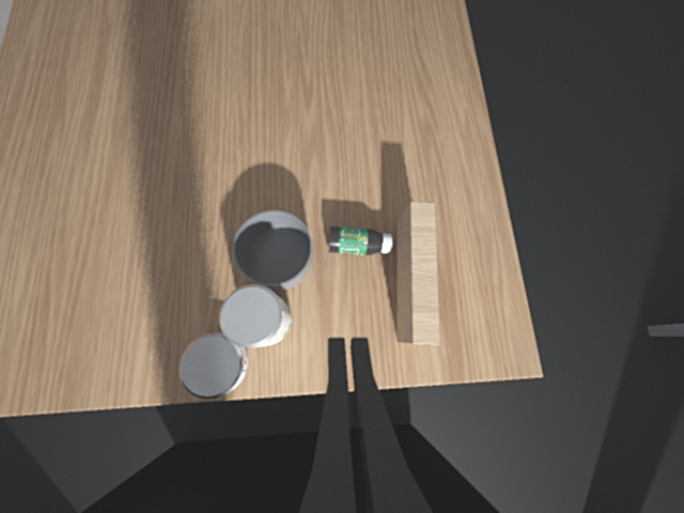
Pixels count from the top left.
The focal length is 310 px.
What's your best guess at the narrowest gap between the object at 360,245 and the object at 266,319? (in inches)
4
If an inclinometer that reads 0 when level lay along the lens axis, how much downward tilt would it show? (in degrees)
75
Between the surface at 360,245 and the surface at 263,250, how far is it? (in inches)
6
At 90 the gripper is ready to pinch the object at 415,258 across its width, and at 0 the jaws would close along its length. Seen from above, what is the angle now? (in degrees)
87
